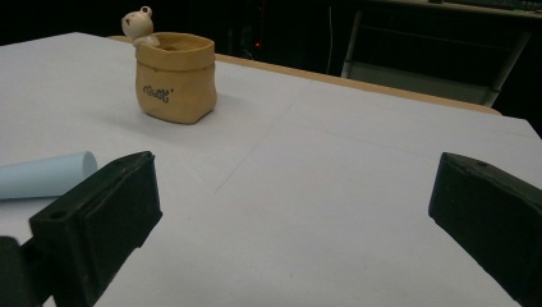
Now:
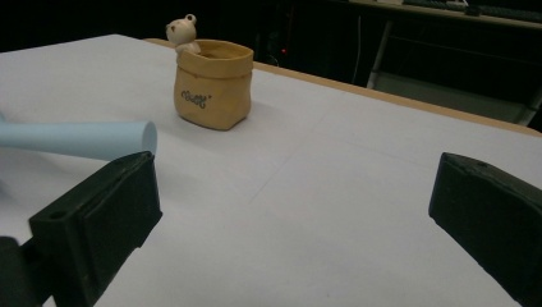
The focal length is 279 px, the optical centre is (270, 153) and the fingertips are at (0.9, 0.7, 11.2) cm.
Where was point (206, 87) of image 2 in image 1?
[167, 81]
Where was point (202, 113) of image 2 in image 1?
[166, 107]
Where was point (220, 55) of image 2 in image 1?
[181, 48]
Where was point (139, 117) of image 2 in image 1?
[102, 115]
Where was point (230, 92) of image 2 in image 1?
[193, 85]
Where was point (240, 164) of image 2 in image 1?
[206, 156]
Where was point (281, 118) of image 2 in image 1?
[249, 109]
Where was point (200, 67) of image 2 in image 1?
[159, 60]
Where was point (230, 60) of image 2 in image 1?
[190, 52]
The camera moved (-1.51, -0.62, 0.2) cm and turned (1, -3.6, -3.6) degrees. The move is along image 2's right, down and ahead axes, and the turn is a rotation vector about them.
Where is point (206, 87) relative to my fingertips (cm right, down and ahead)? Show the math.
In image 1: (167, 81)
Lens distortion: small
Corrected for the turn = (167, 81) rotated by (-1, 3.6, 3.6) degrees = (191, 82)
Parallax in x = 191 - 206 = -15 px
Pixels from centre = 191 - 270 = -79 px
Depth = (focal length × move right - pixels from centre × move ahead) / parallax = (279 × (-1.51) - (-79) × 0.2) / (-15) = (-421.29 - (-15.8)) / (-15) = -405.49 / (-15) = 27.0 cm
Right of the camera = (x - centre x) × depth / focal length = (206 - 270) × 27.0 / 279 = -6.2 cm
Down from the camera = (y - centre y) × depth / focal length = (87 - 153) × 27.0 / 279 = -6.4 cm
From the fingertips = (right, down, depth) - fingertips = (-6.2, -6.4, 27.0) - (0.9, 0.7, 11.2) = (-7.1, -7.1, 15.8) cm
Between the fingers? no
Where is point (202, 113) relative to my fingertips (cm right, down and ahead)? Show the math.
In image 1: (166, 107)
Lens distortion: small, but the parallax is too slight for a reliable depth
Estimated depth ≈ 28.5 cm
Right of the camera = (x - centre x) × depth / focal length = (202 - 270) × 28.5 / 279 = -6.9 cm
Down from the camera = (y - centre y) × depth / focal length = (113 - 153) × 28.5 / 279 = -4.1 cm
From the fingertips = (right, down, depth) - fingertips = (-6.9, -4.1, 28.5) - (0.9, 0.7, 11.2) = (-7.8, -4.8, 17.3) cm
Between the fingers? no
